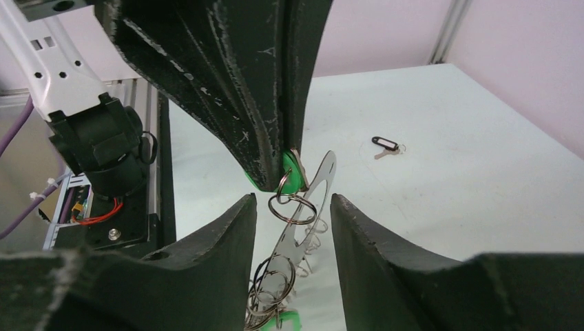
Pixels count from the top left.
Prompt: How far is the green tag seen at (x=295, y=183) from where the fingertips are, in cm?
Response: approximately 3 cm

